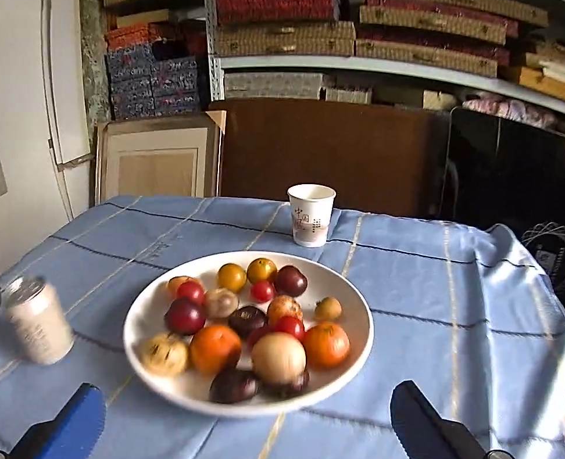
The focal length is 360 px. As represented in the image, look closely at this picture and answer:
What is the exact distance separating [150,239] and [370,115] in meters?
0.957

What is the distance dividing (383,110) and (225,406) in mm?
1196

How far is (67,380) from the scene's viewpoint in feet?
0.985

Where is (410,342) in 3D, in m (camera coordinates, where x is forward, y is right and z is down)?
(0.369, 0.146, 0.121)

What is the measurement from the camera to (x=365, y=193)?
1.336 meters

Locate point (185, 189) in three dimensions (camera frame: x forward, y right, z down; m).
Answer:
(1.443, -0.396, -0.171)

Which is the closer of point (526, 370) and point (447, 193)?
point (526, 370)

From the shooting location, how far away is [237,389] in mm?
267

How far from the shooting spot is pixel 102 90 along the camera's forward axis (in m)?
1.541

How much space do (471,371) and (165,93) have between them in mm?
1608

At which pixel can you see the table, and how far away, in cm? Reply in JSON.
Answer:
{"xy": [451, 308], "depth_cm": 42.4}

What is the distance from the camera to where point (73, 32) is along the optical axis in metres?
1.276

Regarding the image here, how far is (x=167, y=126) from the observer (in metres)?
1.452

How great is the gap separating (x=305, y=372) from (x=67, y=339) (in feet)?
0.869

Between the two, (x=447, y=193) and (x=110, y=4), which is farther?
(x=110, y=4)

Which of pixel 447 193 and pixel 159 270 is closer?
pixel 159 270

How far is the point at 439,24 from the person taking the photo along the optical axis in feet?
3.370

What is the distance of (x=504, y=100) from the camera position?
112.4cm
